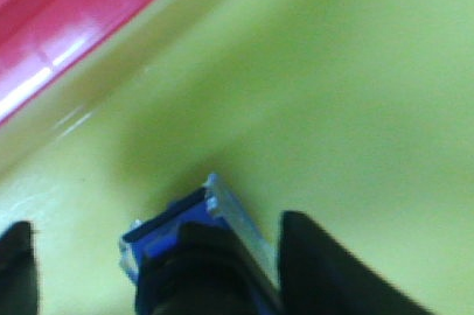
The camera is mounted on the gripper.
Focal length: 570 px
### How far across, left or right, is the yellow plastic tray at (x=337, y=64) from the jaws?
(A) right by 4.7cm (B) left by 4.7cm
(A)

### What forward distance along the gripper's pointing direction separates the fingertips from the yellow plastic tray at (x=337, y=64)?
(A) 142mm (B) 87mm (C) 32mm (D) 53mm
(D)

